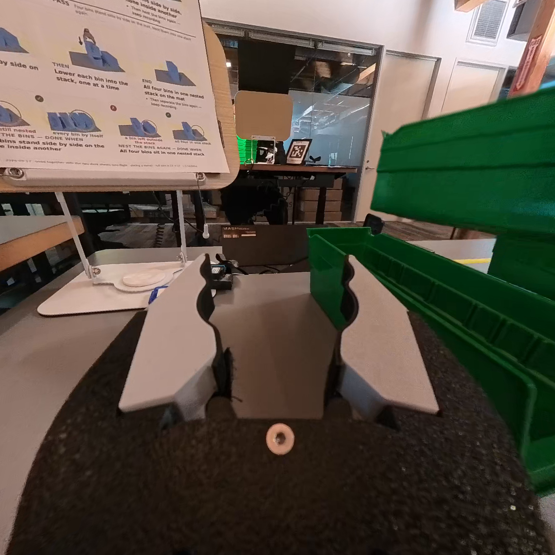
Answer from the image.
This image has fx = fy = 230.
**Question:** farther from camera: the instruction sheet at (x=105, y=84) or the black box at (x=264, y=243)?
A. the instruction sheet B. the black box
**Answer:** B.

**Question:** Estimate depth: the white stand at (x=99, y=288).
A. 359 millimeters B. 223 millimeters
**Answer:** A.

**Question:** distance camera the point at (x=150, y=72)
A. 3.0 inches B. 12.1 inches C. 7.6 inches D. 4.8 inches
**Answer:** B.

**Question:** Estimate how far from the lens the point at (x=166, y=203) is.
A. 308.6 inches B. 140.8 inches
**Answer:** B.

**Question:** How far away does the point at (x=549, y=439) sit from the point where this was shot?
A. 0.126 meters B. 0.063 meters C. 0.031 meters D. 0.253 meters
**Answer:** A.

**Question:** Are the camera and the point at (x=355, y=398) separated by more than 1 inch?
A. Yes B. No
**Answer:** A.

